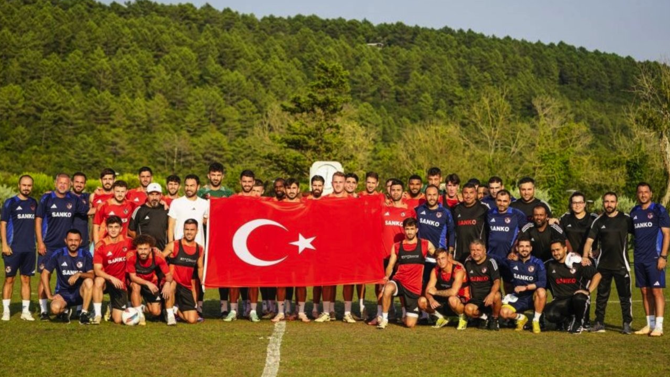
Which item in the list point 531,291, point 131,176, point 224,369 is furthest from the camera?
point 131,176

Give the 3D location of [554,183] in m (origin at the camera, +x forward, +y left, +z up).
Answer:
(58.48, -16.02, 0.37)

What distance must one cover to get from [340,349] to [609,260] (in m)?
4.44

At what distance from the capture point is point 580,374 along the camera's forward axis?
8.26m

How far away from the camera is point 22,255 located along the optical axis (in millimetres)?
12044

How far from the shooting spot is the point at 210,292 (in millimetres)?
17440

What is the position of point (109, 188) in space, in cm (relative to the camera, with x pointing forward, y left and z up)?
(1269, 357, 0)

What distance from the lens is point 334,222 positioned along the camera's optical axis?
40.6 ft

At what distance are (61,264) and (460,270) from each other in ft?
19.0

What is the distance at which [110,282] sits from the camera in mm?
11417

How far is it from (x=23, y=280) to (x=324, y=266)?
4.50 m

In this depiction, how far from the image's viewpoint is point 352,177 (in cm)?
1265

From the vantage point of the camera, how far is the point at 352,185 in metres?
12.5

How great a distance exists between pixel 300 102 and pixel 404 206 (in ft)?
185

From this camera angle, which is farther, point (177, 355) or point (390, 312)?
point (390, 312)

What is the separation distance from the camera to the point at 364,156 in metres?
75.2

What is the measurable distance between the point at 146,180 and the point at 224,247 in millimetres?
1735

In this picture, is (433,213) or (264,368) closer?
(264,368)

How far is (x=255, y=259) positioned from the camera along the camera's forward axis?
1217cm

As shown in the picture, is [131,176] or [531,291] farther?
[131,176]

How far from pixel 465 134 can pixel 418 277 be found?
6925 cm

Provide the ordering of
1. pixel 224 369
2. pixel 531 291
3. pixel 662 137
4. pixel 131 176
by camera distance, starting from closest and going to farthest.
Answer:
pixel 224 369
pixel 531 291
pixel 662 137
pixel 131 176

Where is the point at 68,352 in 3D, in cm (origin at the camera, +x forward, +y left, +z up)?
(907, 302, -186)
